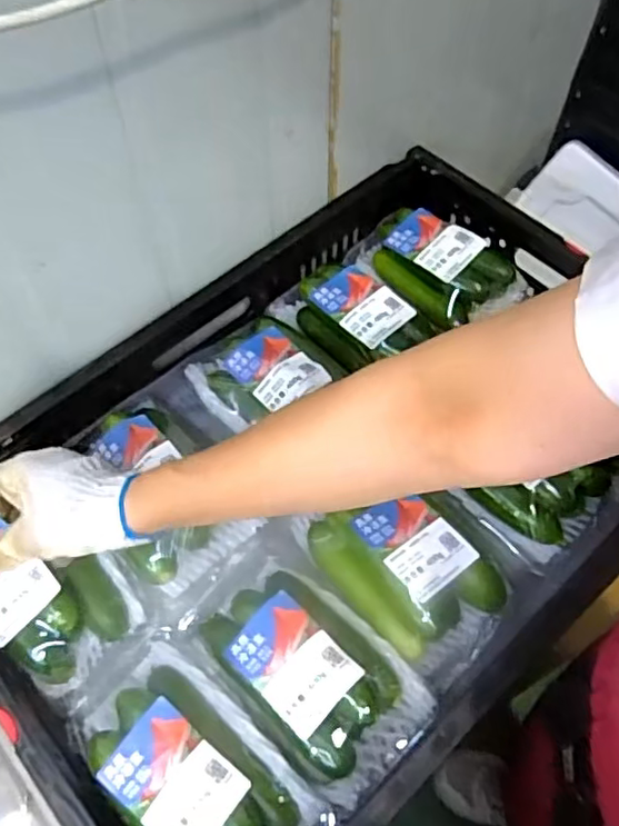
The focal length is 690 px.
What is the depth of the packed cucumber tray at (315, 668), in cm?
47.5
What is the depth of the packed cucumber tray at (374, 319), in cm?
62.6
